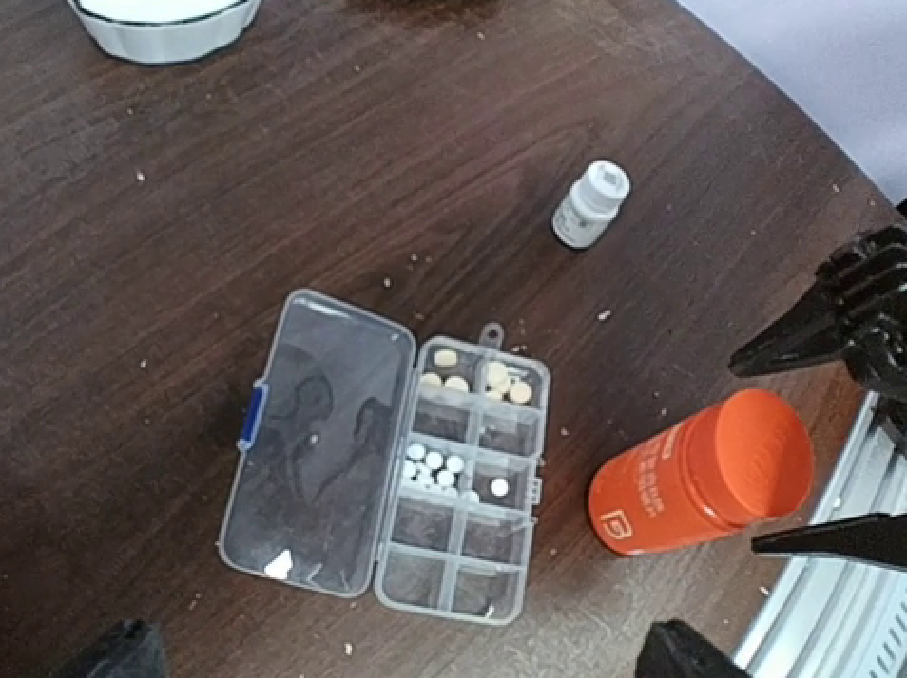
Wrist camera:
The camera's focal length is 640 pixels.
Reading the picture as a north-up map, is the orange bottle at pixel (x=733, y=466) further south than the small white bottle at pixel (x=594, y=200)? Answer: Yes
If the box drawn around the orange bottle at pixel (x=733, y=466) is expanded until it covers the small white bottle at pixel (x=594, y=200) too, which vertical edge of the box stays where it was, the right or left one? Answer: Right
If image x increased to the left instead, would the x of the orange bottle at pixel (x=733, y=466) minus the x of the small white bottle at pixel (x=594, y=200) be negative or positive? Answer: Negative
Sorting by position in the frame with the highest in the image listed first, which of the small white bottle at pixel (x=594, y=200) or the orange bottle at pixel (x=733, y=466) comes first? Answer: The small white bottle
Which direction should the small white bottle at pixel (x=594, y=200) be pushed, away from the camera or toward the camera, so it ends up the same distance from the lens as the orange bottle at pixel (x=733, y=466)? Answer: Toward the camera
